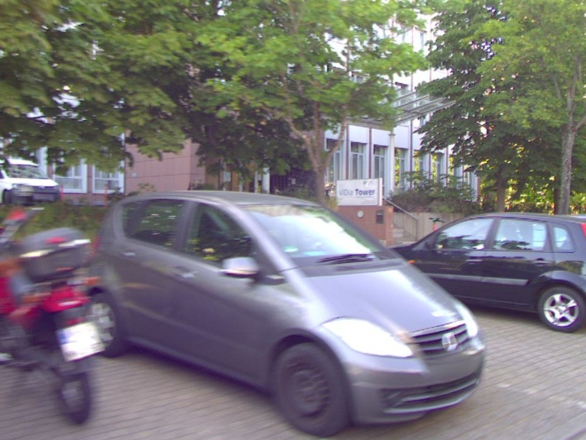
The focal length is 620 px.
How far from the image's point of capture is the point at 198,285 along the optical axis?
4.90 meters

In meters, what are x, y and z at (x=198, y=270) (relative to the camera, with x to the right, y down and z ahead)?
(-0.76, 0.39, 4.90)

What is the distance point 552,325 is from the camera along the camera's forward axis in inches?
330

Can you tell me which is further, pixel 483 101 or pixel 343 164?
pixel 343 164

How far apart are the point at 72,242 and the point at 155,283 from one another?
158 cm

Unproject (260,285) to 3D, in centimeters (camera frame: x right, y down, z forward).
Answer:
(-25, 46, 455)

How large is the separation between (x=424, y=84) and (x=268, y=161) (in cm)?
1194

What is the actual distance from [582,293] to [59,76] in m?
9.23

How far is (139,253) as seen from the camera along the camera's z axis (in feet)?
18.0

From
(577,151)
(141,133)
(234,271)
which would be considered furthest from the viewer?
(577,151)

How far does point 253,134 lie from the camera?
54.3 feet

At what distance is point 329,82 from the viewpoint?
13.0m

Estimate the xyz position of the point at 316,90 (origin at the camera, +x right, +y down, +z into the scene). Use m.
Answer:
(0.52, -3.00, 14.98)

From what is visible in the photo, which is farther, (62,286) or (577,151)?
(577,151)

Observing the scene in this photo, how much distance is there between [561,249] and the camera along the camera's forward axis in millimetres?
8312

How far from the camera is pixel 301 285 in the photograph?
4.35 meters

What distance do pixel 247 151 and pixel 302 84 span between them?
3.25m

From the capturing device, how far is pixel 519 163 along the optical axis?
2984 centimetres

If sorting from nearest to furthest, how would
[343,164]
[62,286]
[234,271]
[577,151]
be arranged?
[62,286], [234,271], [577,151], [343,164]

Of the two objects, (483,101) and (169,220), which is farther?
(483,101)

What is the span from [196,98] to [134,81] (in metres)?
2.52

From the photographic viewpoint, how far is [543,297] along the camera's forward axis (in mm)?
8565

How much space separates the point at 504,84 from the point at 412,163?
1072 centimetres
